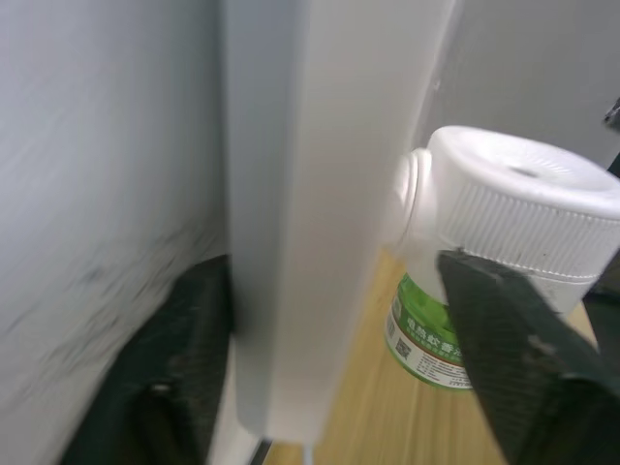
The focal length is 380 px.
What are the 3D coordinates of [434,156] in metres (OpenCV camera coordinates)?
(0.034, -0.020, 0.104)

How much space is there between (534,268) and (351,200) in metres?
0.059

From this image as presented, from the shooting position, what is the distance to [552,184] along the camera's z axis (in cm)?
9.0

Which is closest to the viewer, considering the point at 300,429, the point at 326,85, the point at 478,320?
the point at 326,85

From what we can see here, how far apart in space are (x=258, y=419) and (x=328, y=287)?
56 millimetres

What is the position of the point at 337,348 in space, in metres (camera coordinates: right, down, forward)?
(0.007, 0.027, 0.086)

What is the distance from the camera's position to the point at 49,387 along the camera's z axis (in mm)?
73

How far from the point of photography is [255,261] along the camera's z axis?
0.248 ft

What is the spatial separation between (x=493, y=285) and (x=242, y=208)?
0.164ft

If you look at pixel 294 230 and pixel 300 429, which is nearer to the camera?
pixel 294 230

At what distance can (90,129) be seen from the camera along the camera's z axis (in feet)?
0.203

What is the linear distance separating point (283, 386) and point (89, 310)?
0.048 meters

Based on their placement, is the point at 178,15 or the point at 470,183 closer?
the point at 178,15

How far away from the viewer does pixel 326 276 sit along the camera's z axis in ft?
0.242

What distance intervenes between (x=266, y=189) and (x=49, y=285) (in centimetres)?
4.1

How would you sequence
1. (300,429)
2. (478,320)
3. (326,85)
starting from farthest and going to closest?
(300,429), (478,320), (326,85)

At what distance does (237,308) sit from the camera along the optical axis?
0.278 ft

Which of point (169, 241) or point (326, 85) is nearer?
point (326, 85)

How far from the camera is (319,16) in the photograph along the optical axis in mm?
51

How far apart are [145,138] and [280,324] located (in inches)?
1.80

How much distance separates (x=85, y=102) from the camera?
6.0 centimetres

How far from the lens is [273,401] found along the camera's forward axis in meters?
0.101

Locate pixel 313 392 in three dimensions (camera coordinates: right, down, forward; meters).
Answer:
(0.002, 0.041, 0.096)
